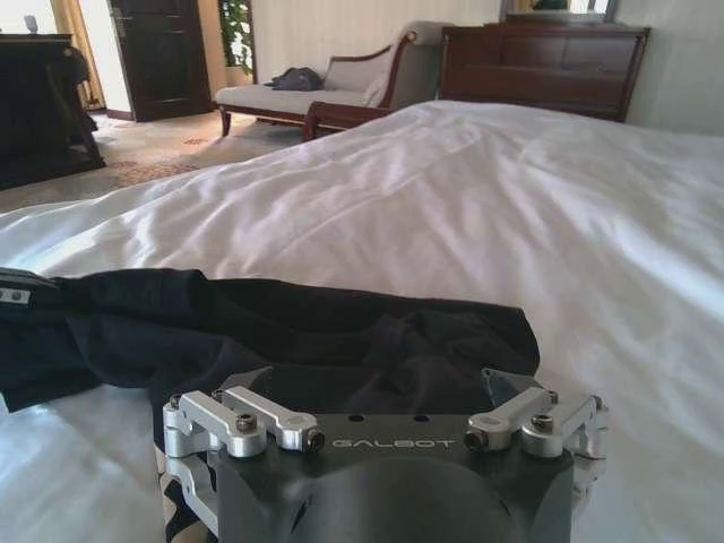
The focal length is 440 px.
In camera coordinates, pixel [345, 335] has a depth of 34.8 cm.
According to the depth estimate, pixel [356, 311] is 36.0 cm from the camera.
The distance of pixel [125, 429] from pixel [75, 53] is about 333.1 cm.
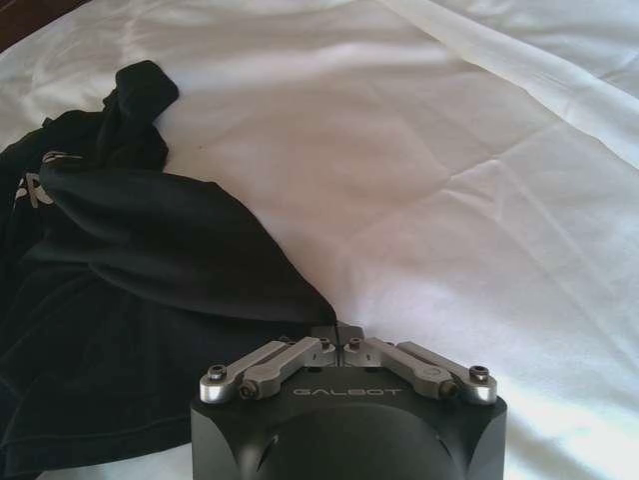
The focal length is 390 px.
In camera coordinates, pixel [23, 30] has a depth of 234.8 cm.
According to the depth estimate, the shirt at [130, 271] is 31.9 cm from the camera.
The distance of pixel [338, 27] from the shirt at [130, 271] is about 32.3 cm.
